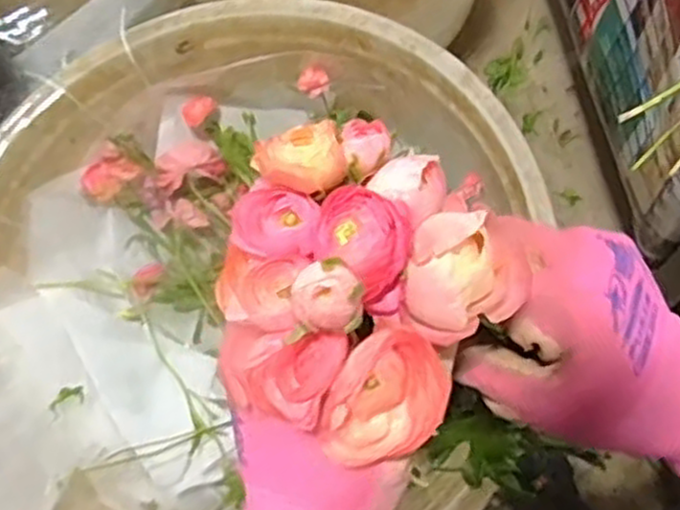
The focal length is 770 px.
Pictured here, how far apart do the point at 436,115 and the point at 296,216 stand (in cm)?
82.7

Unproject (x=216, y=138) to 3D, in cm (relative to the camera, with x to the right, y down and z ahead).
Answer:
(-17.4, -17.7, 117.4)

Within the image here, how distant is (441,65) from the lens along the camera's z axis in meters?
0.96

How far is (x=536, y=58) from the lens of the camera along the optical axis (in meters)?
1.54

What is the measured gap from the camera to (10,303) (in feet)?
3.53

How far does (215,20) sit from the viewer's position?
105.0cm

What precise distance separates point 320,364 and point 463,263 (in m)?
0.05

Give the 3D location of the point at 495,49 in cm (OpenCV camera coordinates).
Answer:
(33.4, -43.7, 156.1)

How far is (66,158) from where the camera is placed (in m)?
1.10

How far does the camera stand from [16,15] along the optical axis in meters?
1.75

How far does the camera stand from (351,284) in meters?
0.20

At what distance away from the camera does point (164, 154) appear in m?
1.17

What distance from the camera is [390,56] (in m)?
0.99

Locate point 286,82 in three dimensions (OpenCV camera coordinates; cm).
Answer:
(-7.0, -25.1, 111.6)

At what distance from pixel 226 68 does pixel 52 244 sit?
332mm
